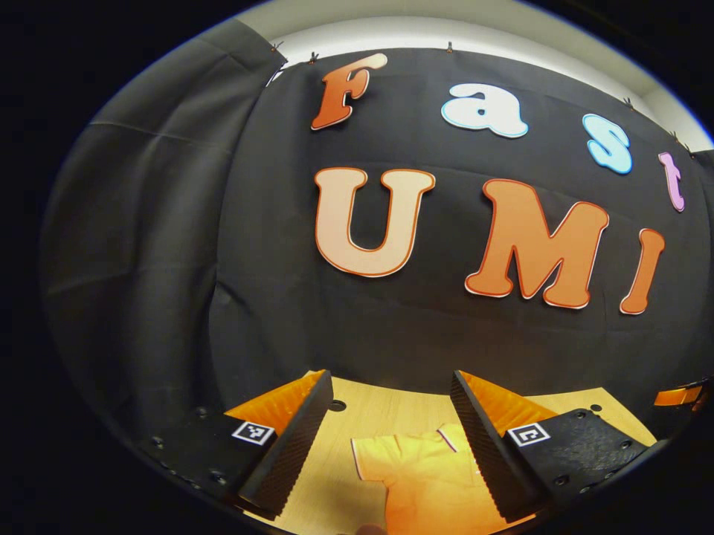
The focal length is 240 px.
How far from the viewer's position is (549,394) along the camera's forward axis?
511 millimetres

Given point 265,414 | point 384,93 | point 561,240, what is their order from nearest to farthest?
point 265,414 < point 561,240 < point 384,93

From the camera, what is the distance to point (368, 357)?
2.230ft

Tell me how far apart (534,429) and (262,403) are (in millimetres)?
130

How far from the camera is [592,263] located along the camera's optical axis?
366 millimetres

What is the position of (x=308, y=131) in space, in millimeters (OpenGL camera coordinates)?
(-181, 512, -663)

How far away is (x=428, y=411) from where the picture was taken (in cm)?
54.6

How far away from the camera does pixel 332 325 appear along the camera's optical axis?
70.6 cm

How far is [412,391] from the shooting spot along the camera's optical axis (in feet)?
2.148

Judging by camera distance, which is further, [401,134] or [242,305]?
[242,305]

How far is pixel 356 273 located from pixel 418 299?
183mm

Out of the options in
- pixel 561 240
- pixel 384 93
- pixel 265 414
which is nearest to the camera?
pixel 265 414

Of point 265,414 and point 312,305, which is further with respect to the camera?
point 312,305

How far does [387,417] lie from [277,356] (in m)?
0.410

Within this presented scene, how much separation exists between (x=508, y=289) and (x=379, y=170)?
0.479m

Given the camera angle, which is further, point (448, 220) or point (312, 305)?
point (312, 305)

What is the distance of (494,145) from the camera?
44.1 cm

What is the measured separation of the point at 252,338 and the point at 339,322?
0.973 ft

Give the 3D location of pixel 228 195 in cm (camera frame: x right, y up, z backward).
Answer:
(-40.5, 24.9, -63.2)

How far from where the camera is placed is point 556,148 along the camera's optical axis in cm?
35.7

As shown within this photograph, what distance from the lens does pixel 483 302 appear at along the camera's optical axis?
1.733ft

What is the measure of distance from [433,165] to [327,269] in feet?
1.416

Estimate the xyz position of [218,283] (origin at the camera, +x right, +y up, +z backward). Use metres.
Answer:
(-0.442, -0.053, -0.661)
